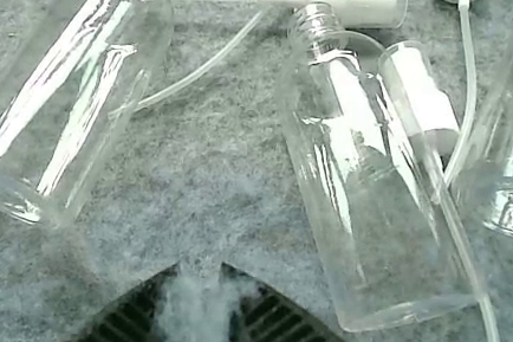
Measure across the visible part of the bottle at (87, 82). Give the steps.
Physical span ≈ 3.9 cm
Edge pixels: (23, 45), (132, 109)
Span in the image = √((132 - 23)² + (109 - 45)²) = 126 px
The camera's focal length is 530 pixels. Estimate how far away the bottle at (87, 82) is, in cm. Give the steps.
Distance from the camera = focal length · physical span / span in the image = 530 · 3.9 / 126 = 16.4 cm
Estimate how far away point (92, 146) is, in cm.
17.3
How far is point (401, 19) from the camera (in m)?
0.21
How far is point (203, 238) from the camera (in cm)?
18.1
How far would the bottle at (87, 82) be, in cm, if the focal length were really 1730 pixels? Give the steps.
Distance from the camera = focal length · physical span / span in the image = 1730 · 3.9 / 126 = 53.5 cm
